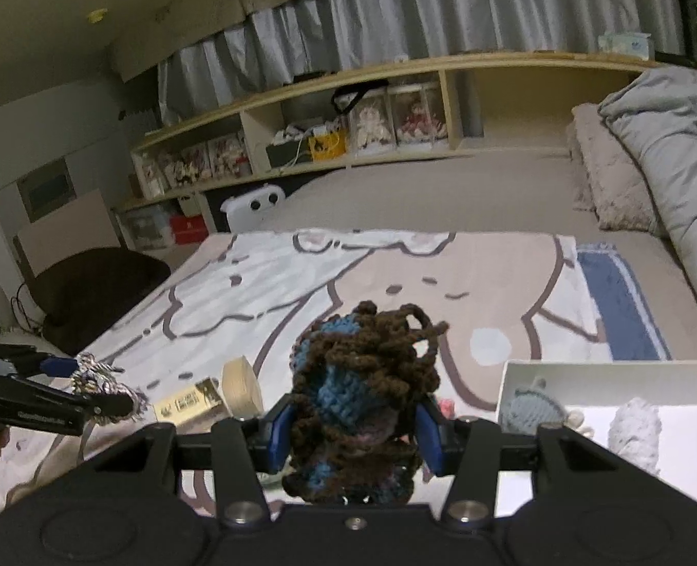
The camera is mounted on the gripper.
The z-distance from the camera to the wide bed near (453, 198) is 80.3 centimetres.
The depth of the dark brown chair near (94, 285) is 106.8 centimetres.
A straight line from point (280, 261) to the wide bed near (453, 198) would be 40.2 centimetres long.
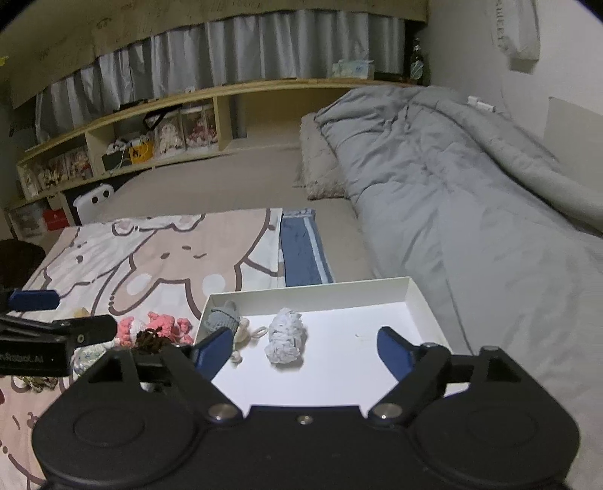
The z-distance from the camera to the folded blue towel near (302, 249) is 56.9 centimetres.
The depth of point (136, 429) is 4.2 centimetres.
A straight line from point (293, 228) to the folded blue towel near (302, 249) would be 7.9 centimetres long.
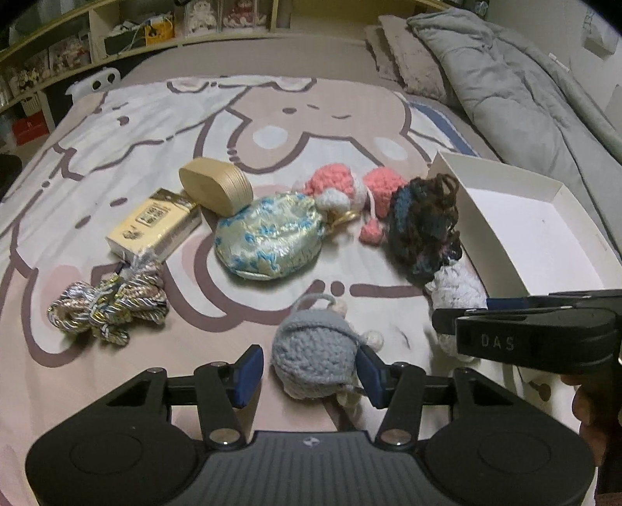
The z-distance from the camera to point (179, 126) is 34.6 centimetres.
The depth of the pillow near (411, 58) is 59.4 centimetres.
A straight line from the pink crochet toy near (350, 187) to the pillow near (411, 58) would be 69.6 centimetres long.
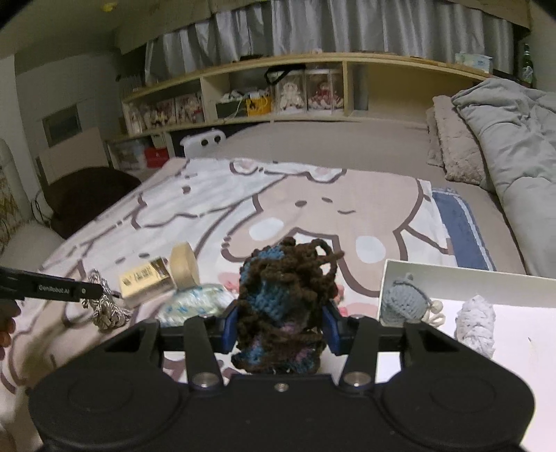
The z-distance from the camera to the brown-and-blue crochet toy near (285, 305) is 11.6 centimetres.
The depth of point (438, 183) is 57.3 centimetres.
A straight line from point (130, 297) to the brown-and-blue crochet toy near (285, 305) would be 26.8 centimetres long.
